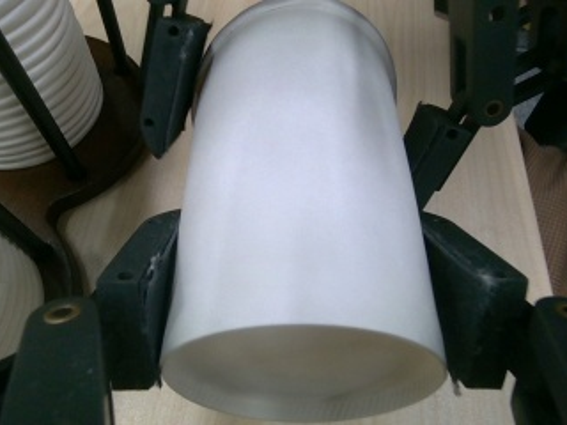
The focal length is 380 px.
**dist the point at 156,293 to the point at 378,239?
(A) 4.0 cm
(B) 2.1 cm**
(A)

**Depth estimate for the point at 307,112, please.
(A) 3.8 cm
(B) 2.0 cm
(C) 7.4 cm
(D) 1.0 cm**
(C)

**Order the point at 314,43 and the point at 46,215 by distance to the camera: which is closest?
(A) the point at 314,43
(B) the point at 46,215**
(A)

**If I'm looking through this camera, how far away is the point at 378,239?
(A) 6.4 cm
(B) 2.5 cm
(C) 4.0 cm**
(A)

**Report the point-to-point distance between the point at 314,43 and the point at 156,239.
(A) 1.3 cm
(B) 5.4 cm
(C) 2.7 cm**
(B)

